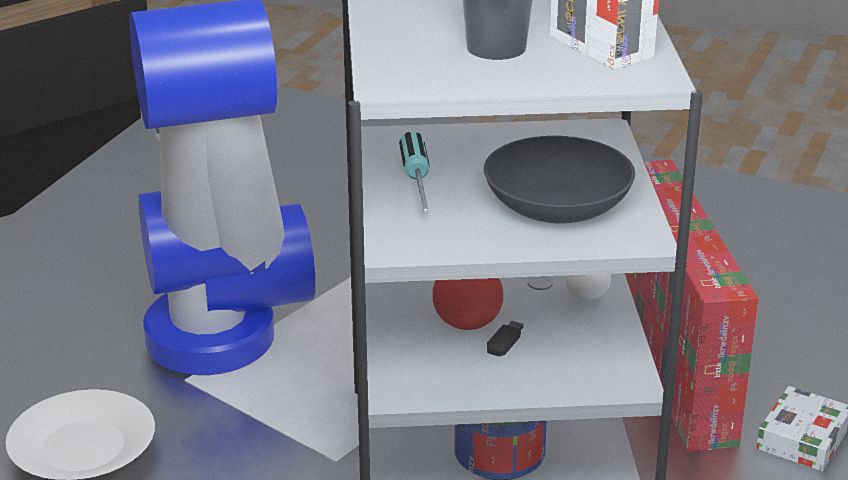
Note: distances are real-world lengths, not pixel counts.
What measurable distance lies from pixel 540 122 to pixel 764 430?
37.1cm

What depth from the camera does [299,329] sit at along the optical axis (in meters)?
1.72

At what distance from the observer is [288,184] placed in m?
2.00

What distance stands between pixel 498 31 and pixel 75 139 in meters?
1.37

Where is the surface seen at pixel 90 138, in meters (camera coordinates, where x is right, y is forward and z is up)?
(-0.524, 2.465, 0.159)

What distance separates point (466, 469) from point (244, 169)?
0.35 m

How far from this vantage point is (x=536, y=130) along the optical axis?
145.4 cm

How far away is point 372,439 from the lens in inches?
60.03

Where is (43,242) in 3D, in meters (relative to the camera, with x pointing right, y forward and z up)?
(-0.456, 1.879, -0.003)

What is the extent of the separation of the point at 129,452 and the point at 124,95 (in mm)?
983

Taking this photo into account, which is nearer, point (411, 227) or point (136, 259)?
point (411, 227)

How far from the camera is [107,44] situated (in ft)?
7.64

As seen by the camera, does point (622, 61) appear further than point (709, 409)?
No

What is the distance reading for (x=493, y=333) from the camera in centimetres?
142.4

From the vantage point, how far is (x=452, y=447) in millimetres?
1514

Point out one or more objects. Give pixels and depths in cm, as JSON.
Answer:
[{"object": "plug", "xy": [504, 339], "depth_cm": 139.9}, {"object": "screwdriver", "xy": [415, 161], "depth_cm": 135.9}]

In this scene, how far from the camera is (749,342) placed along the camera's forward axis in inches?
57.99

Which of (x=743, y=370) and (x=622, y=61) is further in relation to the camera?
(x=743, y=370)
